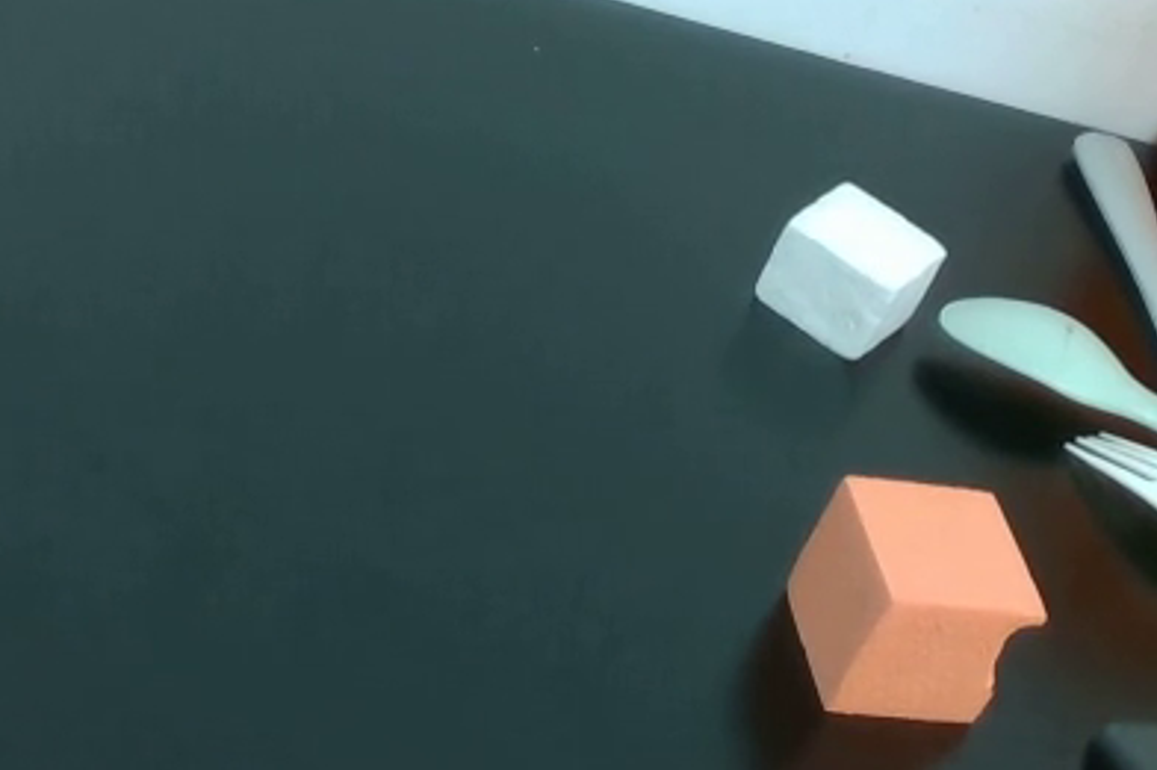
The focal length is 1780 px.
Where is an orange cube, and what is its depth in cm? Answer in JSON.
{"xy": [919, 594], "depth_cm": 36.0}
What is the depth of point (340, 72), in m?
0.527
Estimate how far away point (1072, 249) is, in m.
0.569
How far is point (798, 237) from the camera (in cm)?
48.2
